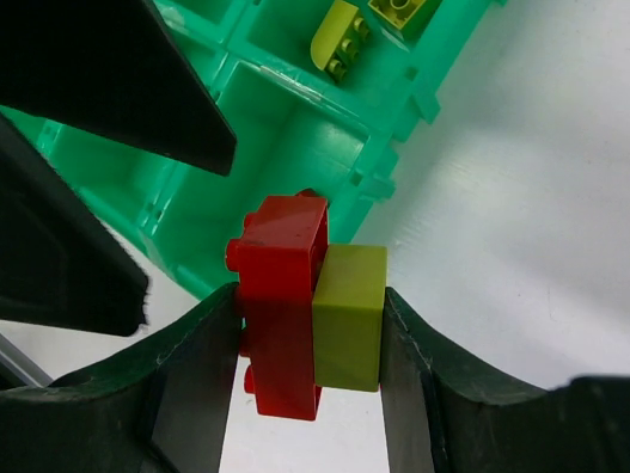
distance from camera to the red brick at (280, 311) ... 126mm
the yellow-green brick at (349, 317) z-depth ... 124mm
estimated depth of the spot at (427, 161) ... 327mm
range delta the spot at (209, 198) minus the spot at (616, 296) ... 66mm
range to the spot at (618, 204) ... 280mm
